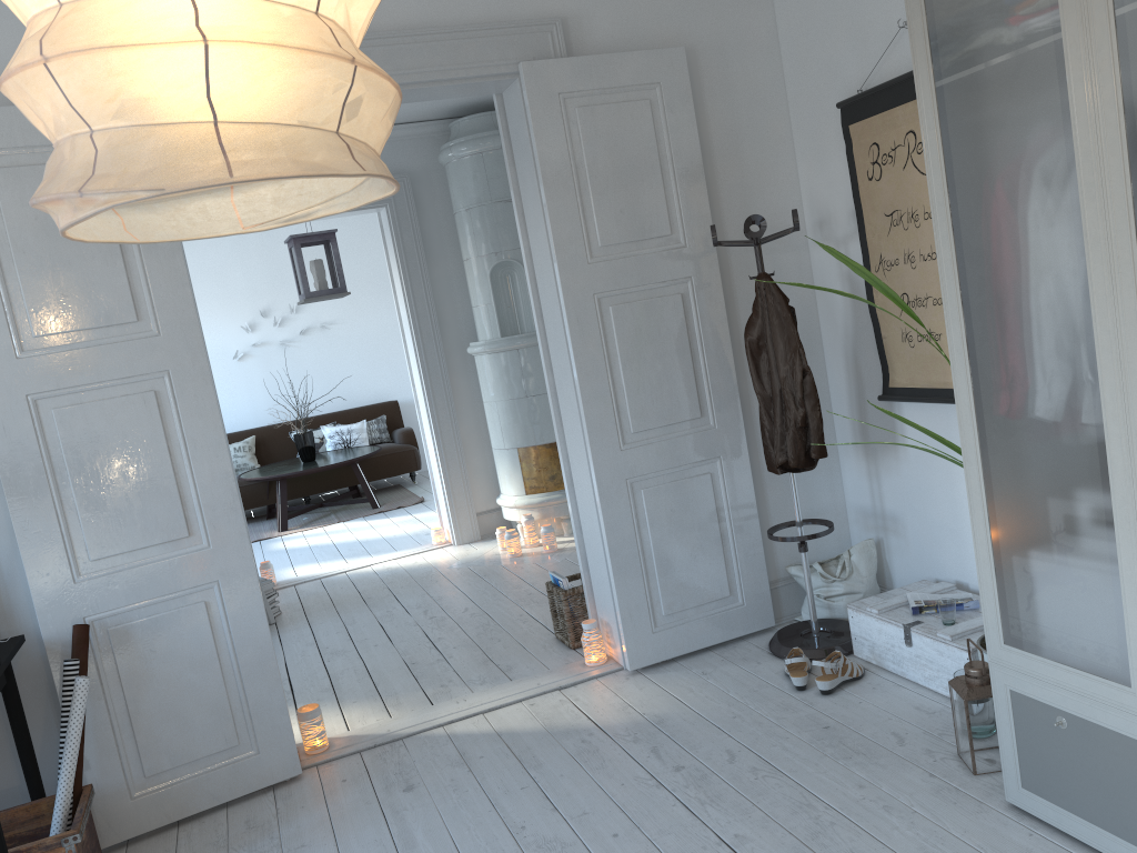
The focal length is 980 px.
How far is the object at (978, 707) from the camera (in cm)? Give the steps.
Endpoints: (968, 639), (983, 773)
Real size ≈ 37.7 cm
Size in the image = √((983 - 968)² + (773 - 639)²) = 135 px
Distance from the camera = focal length × real size / size in the image = 980 × 37.7 / 135 = 273.7 cm
